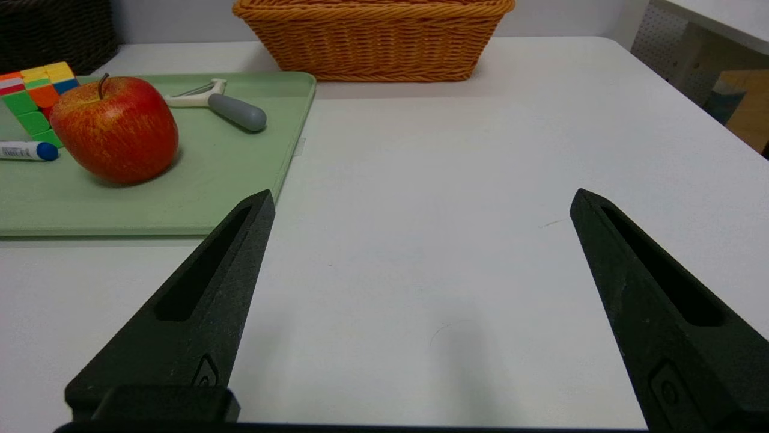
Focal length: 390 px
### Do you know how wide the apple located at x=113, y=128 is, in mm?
73mm

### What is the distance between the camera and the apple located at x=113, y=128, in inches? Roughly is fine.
11in

